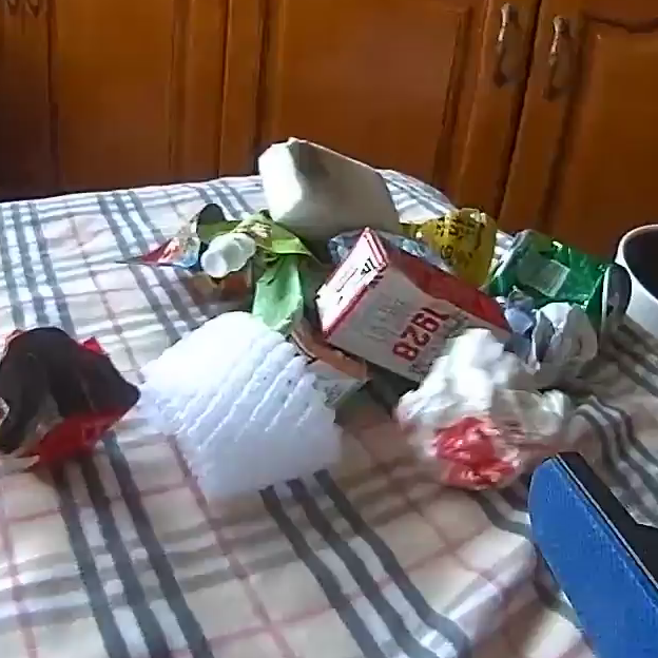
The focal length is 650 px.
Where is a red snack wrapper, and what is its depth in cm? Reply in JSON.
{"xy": [63, 395], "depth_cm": 22.1}
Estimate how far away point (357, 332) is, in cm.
28.4
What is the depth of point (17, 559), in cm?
20.7
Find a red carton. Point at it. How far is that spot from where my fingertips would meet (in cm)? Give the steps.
Where the fingertips would meet: at (257, 441), depth ≈ 13.1 cm
Red carton: at (391, 309), depth ≈ 28.0 cm
Forward = object depth − fingertip depth = 28.0 − 13.1 = 14.9 cm
Right of the fingertips ≈ 5.9 cm
Down from the fingertips ≈ -1.8 cm
Straight-line distance = √(forward² + right² + down²) = √(14.9² + 5.9² + (-1.8)²) = 16.1 cm
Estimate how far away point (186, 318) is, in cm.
35.9
